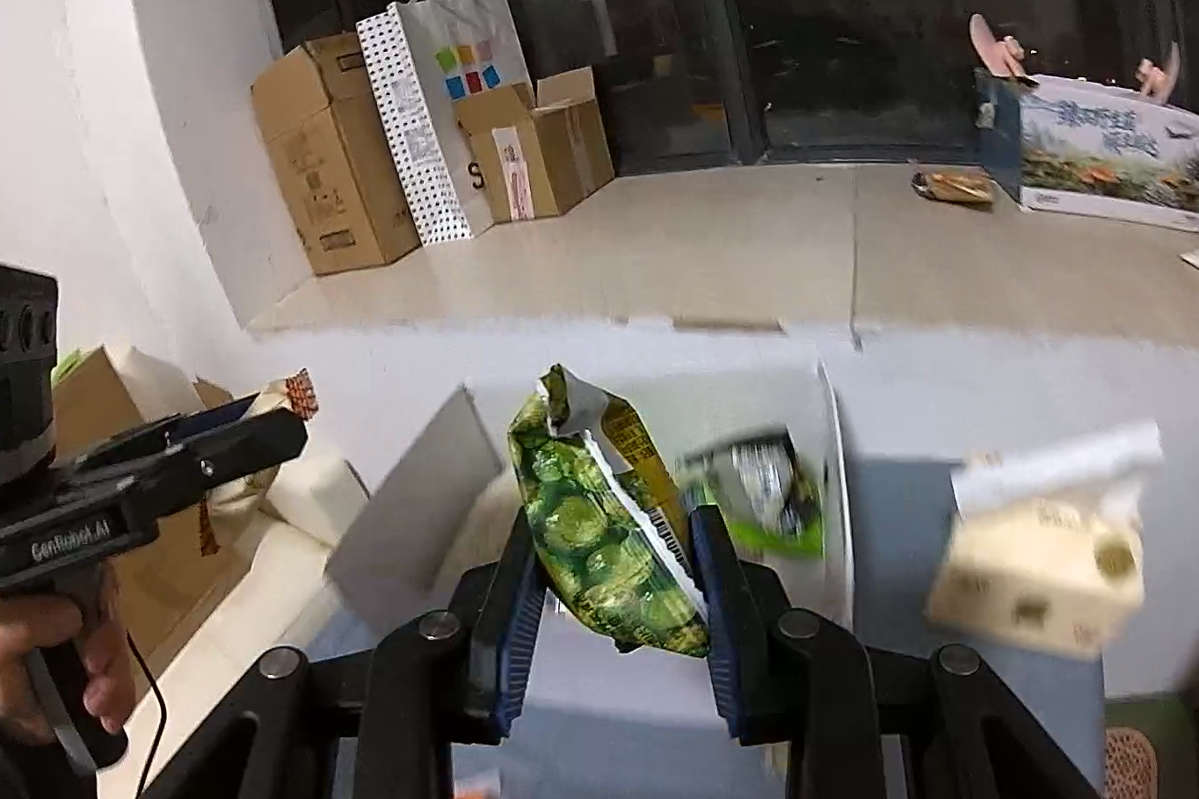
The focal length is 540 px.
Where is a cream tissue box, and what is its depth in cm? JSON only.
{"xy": [1041, 567], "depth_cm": 21.0}
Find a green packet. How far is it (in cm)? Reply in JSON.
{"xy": [601, 499], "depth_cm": 10.0}
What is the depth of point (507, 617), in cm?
8.0
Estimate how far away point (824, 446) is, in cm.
37.4
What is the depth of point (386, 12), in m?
0.595
